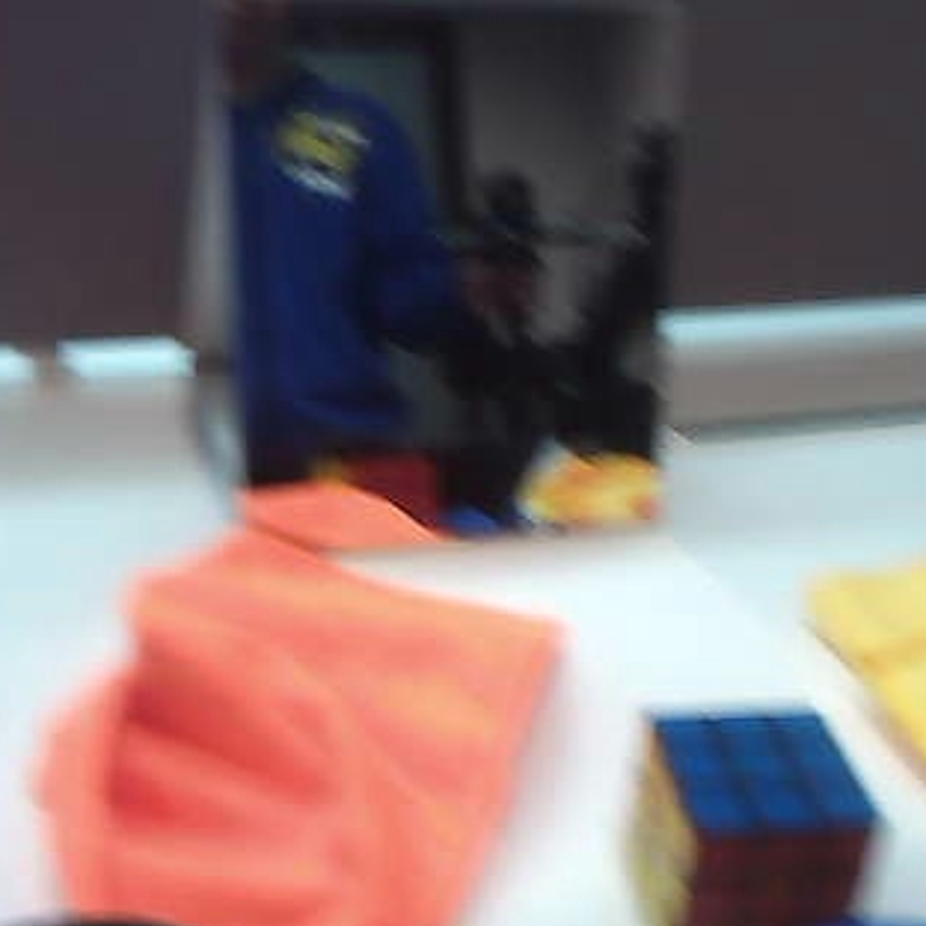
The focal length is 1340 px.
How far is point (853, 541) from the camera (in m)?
0.640
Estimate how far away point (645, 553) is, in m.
0.613
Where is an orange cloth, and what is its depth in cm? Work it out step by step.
Pixel: (283, 787)
Endpoints: (88, 692), (491, 836)
Size in pixels = sqrt((491 - 88)**2 + (836 - 692)**2) = 428 px
True size ~ 13.6 cm
Depth = focal length * true size / size in pixels = 1340 * 13.6 / 428 = 42.6 cm
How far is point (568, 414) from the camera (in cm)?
61.2
